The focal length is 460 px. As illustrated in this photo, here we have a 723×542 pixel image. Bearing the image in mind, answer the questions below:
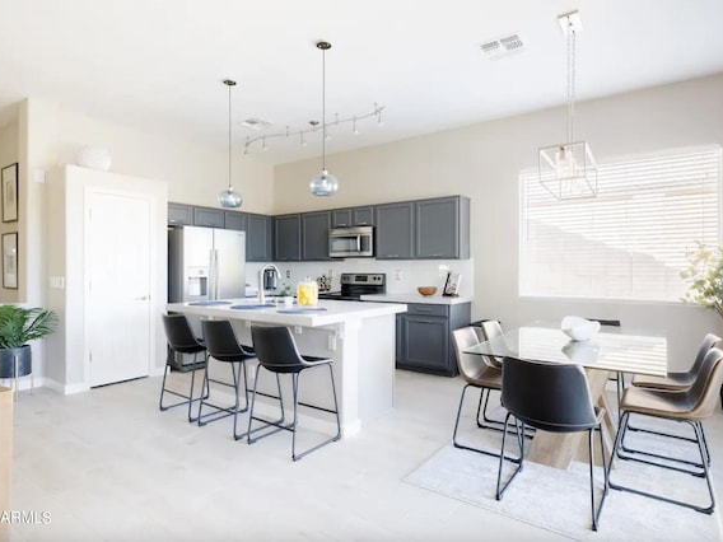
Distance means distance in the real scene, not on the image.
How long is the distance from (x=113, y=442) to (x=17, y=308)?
208cm

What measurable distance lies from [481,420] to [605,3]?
120 inches

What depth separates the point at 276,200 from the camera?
736cm

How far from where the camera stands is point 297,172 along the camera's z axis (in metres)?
7.10

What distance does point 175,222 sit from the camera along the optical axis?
573cm

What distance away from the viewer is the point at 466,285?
5.44 meters

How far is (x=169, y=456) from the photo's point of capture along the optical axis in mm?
2946

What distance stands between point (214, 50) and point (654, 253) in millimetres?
4357

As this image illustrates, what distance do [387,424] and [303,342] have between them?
901 mm

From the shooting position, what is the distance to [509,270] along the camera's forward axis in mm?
5133

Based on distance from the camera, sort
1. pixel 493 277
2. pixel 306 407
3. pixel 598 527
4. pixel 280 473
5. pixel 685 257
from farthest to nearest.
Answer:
pixel 493 277 → pixel 685 257 → pixel 306 407 → pixel 280 473 → pixel 598 527

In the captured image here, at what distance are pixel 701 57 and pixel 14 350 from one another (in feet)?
21.1

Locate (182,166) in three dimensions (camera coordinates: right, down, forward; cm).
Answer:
(-239, -140, 612)

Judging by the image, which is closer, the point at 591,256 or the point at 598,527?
the point at 598,527

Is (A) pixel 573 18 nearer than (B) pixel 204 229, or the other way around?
(A) pixel 573 18

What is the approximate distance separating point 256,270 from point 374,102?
3.47 meters

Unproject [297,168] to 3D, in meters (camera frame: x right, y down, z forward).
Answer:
(-1.00, -1.59, 7.11)

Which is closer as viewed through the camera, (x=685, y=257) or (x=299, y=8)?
(x=299, y=8)

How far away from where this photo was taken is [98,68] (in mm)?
3928

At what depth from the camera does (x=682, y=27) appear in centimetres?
321

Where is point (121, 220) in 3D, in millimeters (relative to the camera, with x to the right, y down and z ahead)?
(-2525, -529, 4830)

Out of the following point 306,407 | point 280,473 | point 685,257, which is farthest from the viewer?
point 685,257

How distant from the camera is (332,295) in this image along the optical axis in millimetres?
6225
